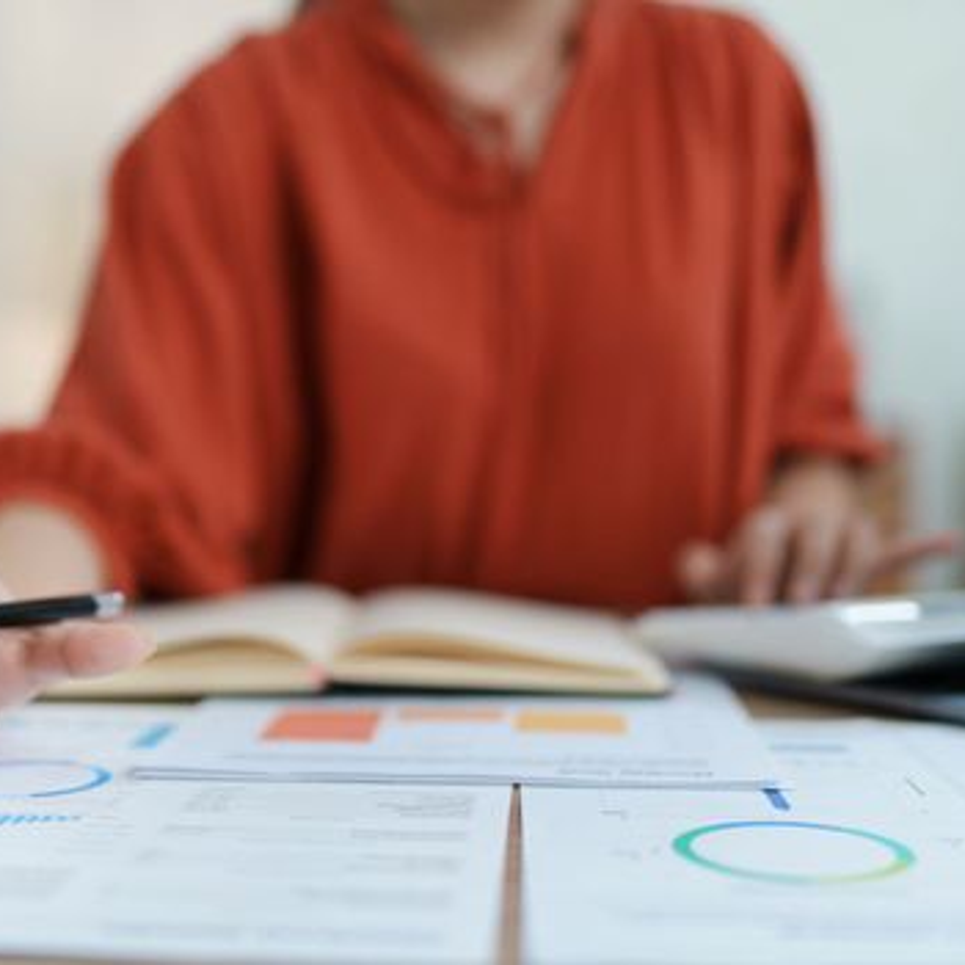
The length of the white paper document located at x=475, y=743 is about 10in.
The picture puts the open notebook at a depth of 40in.
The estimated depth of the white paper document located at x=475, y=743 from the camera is 35in.
